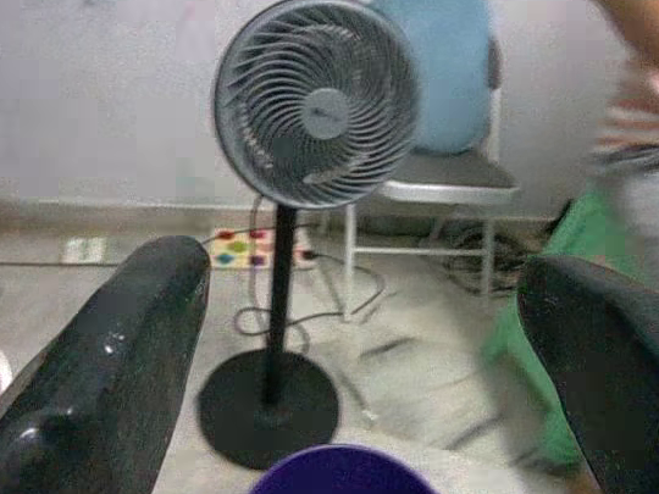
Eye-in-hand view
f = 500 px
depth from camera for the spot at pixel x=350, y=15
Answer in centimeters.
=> The distance between the lens and the spot at pixel x=350, y=15 is 57.2cm.
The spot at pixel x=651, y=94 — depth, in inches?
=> From the lens, the spot at pixel x=651, y=94 is about 31.5in away.
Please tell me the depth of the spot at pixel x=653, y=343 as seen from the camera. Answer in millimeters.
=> The estimated depth of the spot at pixel x=653, y=343 from the camera is 65mm.
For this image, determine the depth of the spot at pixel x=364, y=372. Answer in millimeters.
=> The spot at pixel x=364, y=372 has a depth from the camera of 1144mm.
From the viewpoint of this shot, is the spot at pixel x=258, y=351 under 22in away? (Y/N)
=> N
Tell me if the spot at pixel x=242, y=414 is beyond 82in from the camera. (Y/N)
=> N
